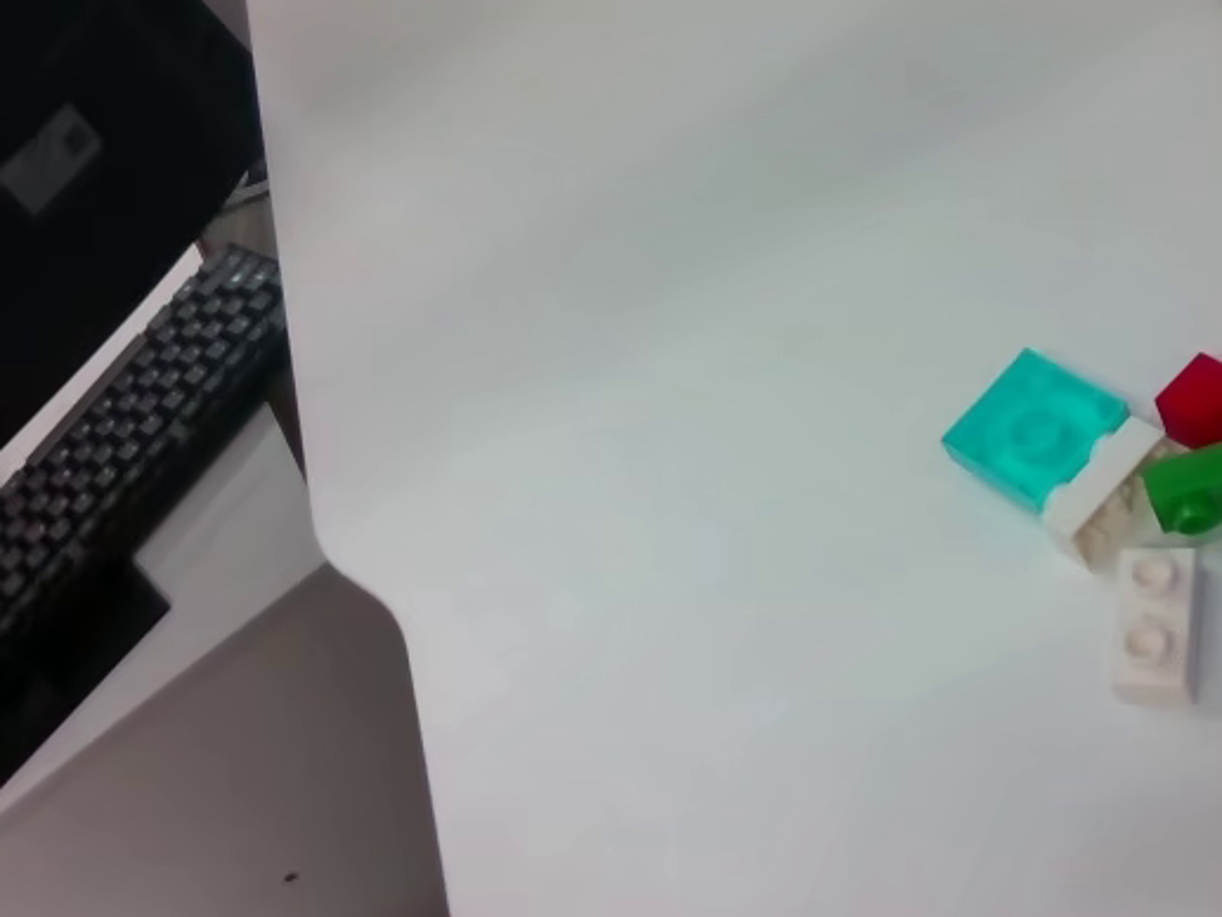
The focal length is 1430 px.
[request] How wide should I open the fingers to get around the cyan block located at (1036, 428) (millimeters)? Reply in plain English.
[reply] The physical width of the cyan block located at (1036, 428) comes out to 34 millimeters.
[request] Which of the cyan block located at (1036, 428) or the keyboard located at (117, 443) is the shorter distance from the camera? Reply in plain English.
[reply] For the cyan block located at (1036, 428) versus the keyboard located at (117, 443), closer to the camera is the cyan block.
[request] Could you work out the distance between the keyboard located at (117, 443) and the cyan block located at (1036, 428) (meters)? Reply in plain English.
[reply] The straight-line distance between the keyboard located at (117, 443) and the cyan block located at (1036, 428) is 0.668 meters.
